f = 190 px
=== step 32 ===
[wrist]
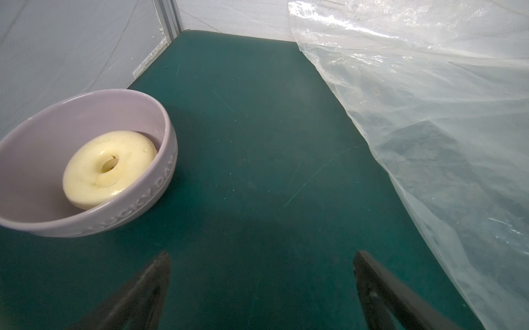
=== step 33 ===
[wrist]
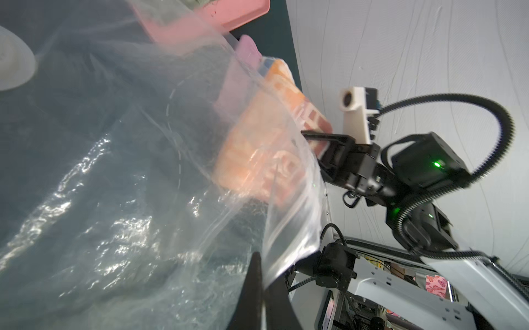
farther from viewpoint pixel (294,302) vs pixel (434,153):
pixel (294,302)
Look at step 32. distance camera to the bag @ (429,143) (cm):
21.4
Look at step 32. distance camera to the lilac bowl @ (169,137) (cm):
14.7
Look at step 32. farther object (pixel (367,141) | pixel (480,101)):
pixel (480,101)
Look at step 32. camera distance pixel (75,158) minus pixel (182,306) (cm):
2.3
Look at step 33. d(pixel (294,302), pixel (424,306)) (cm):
29.4
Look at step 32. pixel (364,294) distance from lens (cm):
8.8
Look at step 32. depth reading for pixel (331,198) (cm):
18.0
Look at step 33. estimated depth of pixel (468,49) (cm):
39.6
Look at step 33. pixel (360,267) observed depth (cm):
41.7
